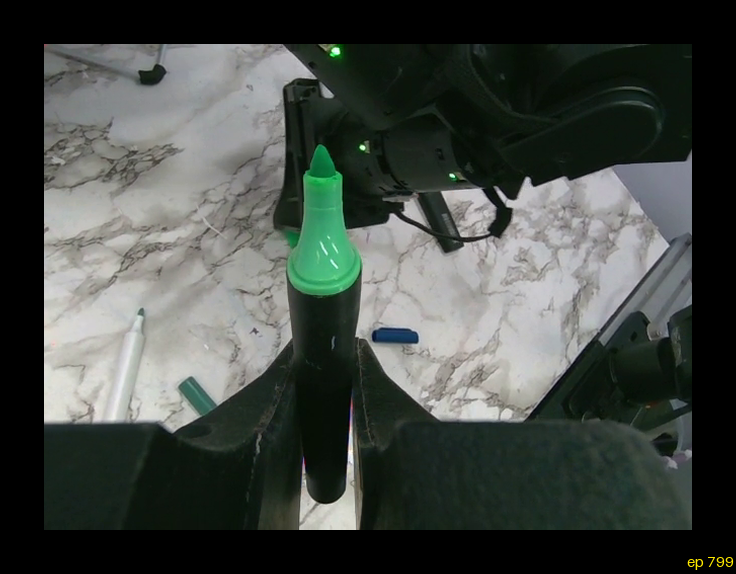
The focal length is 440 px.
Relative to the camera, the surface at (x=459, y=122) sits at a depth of 8 inches.
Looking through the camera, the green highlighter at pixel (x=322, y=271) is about 4 inches away.
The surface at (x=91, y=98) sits 14 inches from the camera.
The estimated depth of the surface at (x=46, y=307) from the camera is 11 inches.
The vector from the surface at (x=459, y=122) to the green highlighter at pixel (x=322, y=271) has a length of 6 inches.
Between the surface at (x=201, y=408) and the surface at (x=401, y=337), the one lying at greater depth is the surface at (x=401, y=337).
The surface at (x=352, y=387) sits 4 inches from the camera.
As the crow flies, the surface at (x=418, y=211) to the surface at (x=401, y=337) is 6 inches.
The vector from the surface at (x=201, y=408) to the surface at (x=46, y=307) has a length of 5 inches.
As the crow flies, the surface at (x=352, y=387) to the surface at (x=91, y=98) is 15 inches.
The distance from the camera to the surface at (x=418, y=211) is 18 inches.
